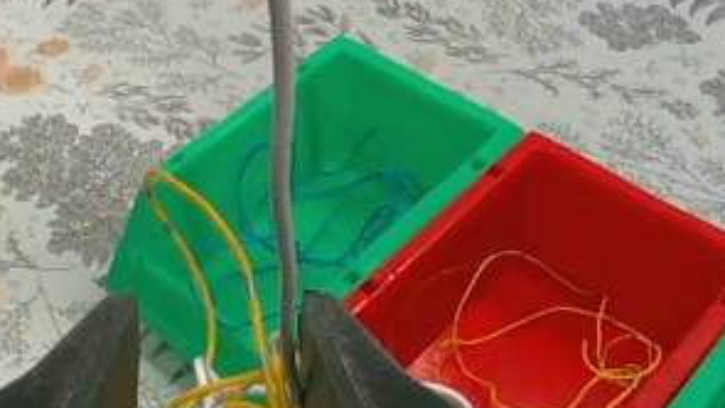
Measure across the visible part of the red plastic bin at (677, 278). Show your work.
True size ≈ 11.8 cm
Edge pixels: (446, 211), (685, 380)
Size in pixels = √((685 − 446)² + (380 − 211)²) = 293 px
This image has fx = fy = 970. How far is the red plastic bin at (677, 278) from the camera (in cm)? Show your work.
Depth = focal length × true size ÷ size in pixels = 970 × 11.8 ÷ 293 = 39.1 cm
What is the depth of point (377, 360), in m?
0.113
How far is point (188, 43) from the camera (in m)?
0.665
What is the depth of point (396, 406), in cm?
9.7
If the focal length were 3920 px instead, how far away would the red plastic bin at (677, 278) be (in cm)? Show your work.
Depth = focal length × true size ÷ size in pixels = 3920 × 11.8 ÷ 293 = 157.9 cm
